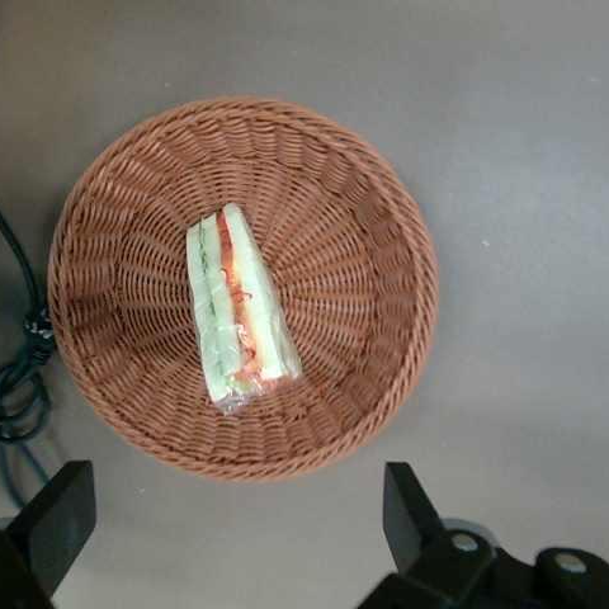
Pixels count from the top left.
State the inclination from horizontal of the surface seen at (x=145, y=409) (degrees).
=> 58
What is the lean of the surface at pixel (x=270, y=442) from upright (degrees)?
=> 30
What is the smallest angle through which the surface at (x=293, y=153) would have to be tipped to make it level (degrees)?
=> 59
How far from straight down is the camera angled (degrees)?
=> 12
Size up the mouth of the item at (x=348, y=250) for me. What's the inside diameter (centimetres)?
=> 27.3
